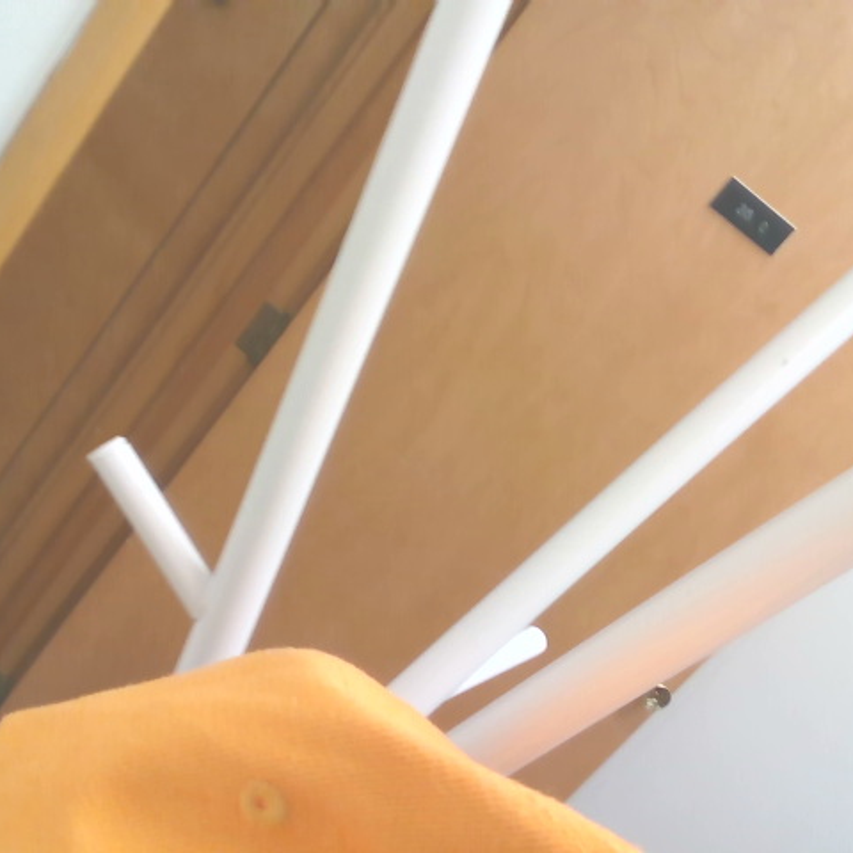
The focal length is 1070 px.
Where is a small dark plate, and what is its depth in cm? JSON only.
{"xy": [754, 214], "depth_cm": 151.0}
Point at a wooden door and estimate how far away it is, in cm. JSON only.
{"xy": [635, 267], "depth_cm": 152.0}
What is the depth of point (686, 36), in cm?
141.6
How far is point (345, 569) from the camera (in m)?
1.697
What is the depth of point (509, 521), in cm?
167.5
